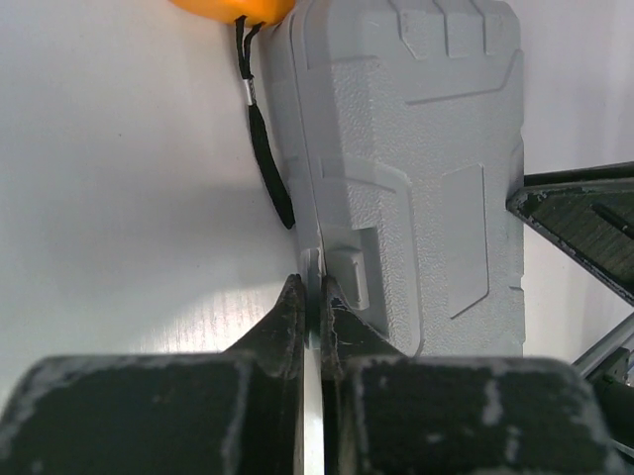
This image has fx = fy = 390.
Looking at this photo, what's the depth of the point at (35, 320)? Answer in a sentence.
The point at (35, 320) is at a depth of 4.6 inches.
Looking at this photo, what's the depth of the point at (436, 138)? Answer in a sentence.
The point at (436, 138) is at a depth of 5.9 inches.
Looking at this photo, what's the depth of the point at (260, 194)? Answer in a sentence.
The point at (260, 194) is at a depth of 6.2 inches.
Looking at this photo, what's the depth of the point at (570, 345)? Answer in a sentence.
The point at (570, 345) is at a depth of 15.7 inches.
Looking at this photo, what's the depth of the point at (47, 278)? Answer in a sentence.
The point at (47, 278) is at a depth of 4.6 inches.
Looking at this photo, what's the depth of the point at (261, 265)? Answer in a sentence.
The point at (261, 265) is at a depth of 6.4 inches.
